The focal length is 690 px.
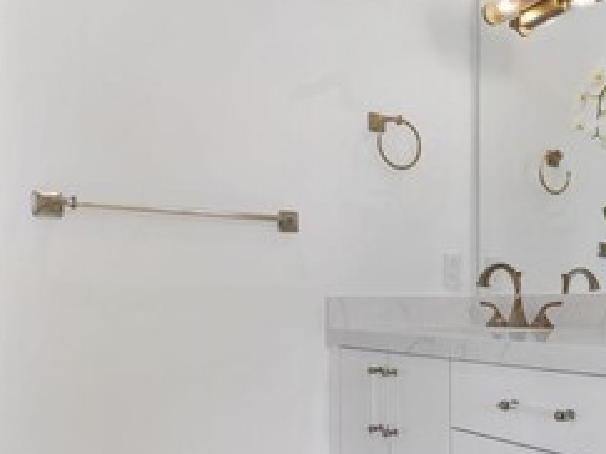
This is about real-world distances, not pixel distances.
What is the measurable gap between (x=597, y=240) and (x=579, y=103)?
1.22 feet

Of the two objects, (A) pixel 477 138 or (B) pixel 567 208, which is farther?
(A) pixel 477 138

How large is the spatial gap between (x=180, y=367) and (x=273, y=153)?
0.63 meters

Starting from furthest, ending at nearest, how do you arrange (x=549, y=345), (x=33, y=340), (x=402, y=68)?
(x=402, y=68), (x=33, y=340), (x=549, y=345)

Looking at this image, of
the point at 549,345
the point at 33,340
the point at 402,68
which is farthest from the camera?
the point at 402,68

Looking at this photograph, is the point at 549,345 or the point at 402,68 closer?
the point at 549,345

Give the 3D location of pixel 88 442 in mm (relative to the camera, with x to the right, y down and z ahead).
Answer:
(-492, 525, 1783)

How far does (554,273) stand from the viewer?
6.23 feet

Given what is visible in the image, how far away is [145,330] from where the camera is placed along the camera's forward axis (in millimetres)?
1860

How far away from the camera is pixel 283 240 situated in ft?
6.60

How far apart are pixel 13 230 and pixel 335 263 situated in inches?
30.7

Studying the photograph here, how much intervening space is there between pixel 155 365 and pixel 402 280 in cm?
74

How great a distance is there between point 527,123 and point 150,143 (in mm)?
1063

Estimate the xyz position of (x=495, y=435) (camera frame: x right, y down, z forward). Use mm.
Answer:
(380, 417, 1301)

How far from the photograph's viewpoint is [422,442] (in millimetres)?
1533

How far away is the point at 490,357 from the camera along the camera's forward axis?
4.32ft

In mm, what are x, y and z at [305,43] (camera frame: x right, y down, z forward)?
(30, -514, 2104)

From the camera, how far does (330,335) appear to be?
201 centimetres

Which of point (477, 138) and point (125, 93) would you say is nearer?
point (125, 93)

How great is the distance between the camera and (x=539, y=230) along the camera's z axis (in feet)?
6.49

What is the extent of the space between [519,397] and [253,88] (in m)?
1.17

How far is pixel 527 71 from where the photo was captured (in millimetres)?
2114

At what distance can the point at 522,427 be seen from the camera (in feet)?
4.02
